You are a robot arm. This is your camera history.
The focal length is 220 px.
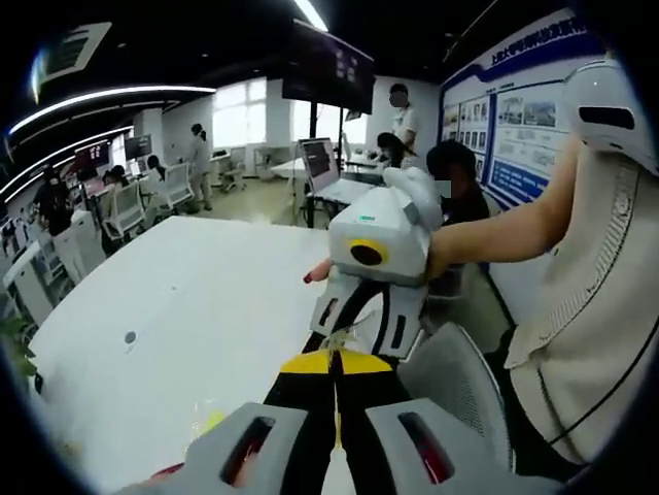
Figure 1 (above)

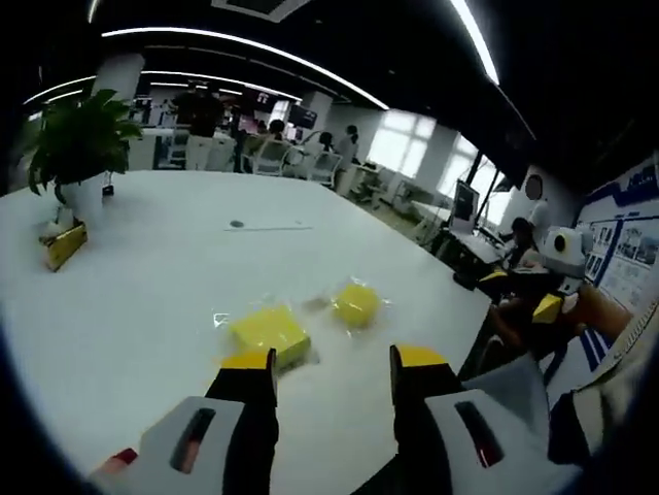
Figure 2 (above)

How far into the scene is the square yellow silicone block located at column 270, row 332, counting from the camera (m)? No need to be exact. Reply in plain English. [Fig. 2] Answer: Around 0.25 metres.
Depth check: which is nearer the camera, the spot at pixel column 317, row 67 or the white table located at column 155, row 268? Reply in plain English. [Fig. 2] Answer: The white table located at column 155, row 268 sits closer.
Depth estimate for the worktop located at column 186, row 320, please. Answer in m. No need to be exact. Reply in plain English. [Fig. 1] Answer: Roughly 0.42 metres from the viewpoint.
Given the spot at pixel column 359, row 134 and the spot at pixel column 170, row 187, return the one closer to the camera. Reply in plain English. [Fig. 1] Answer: Closer: the spot at pixel column 170, row 187
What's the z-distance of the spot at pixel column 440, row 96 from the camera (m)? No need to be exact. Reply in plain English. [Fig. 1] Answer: I'd say 3.19 metres.
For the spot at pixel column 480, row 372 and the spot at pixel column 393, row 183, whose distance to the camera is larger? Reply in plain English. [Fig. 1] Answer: The spot at pixel column 480, row 372 lies farther out.
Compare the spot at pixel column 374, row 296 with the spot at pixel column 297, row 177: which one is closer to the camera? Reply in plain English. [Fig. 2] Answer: The spot at pixel column 374, row 296.
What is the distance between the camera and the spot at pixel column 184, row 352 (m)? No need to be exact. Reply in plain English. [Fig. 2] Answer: Its depth is about 0.21 metres.
